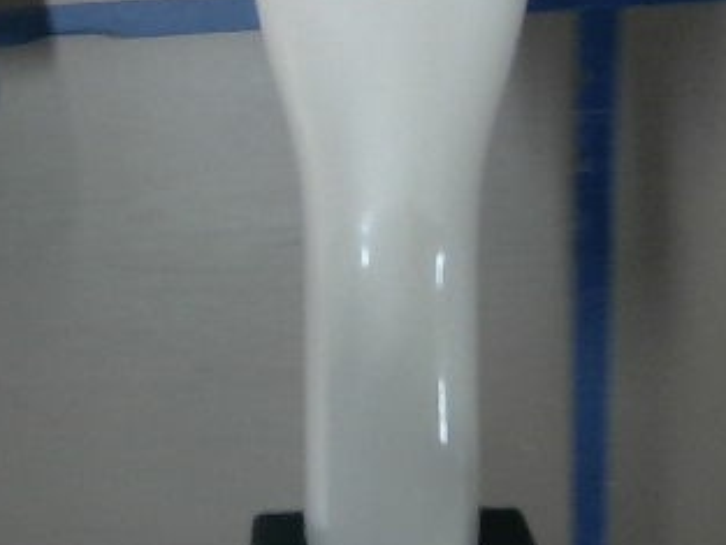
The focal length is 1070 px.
In the depth comparison of the point at [172, 393] and the point at [209, 17], the closer one is the point at [209, 17].
For the point at [24, 509] versus the point at [293, 107], closer to the camera is the point at [293, 107].
From the lens, the point at [525, 325] is about 29 centimetres away.
A straight line from the point at [80, 295] to the point at [209, 17] would be 9 centimetres long.
The image puts the point at [645, 339] at a depth of 29 centimetres.
In camera coordinates, the point at [80, 295] has a depth of 31 centimetres.
The direct distance between the point at [24, 509] and the point at [293, 107] works out to 25 centimetres.
